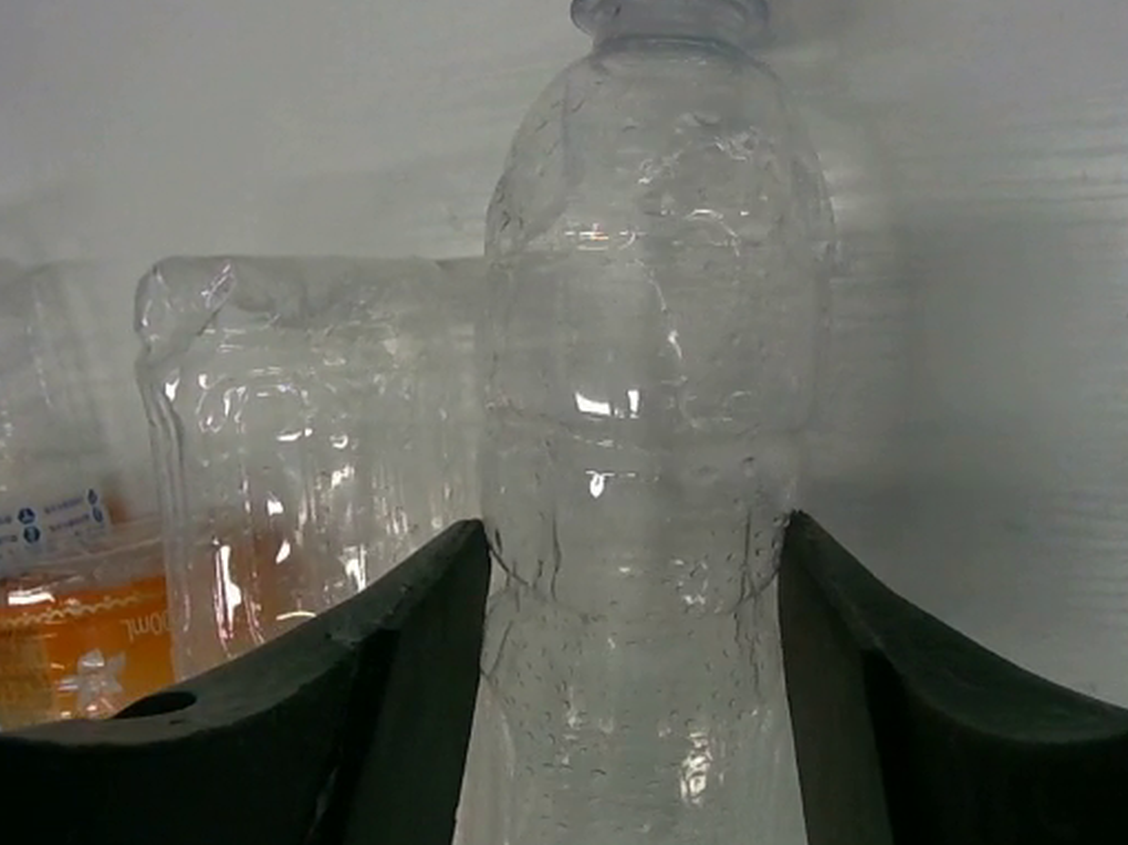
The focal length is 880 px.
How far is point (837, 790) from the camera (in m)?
0.105
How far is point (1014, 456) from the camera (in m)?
0.162
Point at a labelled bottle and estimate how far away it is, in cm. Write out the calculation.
Position in the image: (658, 246)
Opposite edges: (487, 411), (803, 428)
Apparent span = sqrt((803 - 487)**2 + (428 - 411)**2) = 316 px
Real span ~ 5.3 cm
Depth = focal length * real span / apparent span = 880 * 5.3 / 316 = 14.8 cm
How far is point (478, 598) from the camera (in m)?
0.141
